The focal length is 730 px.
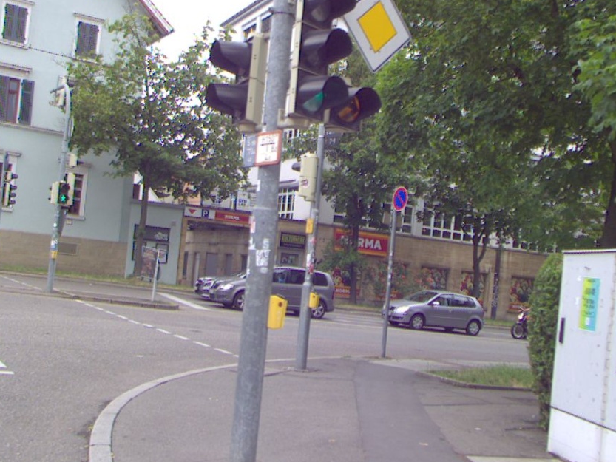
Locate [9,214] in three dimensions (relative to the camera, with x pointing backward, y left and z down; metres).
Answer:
(-30.76, 12.80, -0.65)

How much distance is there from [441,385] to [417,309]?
1615 cm

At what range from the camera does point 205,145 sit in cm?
3203

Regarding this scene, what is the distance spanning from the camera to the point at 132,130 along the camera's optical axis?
29.3 meters

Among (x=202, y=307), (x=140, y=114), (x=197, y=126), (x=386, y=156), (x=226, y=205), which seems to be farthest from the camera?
(x=226, y=205)

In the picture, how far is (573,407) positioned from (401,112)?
37.3 ft

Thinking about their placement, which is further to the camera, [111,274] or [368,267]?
[368,267]

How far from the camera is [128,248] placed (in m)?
33.3

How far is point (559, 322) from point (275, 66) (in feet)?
12.5

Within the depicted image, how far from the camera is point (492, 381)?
34.4 ft

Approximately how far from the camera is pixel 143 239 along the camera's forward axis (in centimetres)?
2960

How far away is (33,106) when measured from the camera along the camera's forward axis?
31.3 metres

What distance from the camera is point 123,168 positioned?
109ft

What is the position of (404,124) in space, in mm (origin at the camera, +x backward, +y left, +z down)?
(-15882, -2050, -2199)

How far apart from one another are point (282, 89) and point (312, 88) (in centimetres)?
31

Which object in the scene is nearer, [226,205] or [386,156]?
[386,156]

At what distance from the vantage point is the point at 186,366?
9851mm

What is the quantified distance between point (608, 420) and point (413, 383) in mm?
4377

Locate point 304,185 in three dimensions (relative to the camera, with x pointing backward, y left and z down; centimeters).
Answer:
(-1022, 6, -61)

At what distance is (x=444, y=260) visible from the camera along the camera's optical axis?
42.6m

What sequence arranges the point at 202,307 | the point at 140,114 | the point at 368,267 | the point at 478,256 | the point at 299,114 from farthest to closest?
1. the point at 478,256
2. the point at 368,267
3. the point at 140,114
4. the point at 202,307
5. the point at 299,114

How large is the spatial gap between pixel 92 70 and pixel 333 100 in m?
26.4

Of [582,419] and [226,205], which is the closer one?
[582,419]
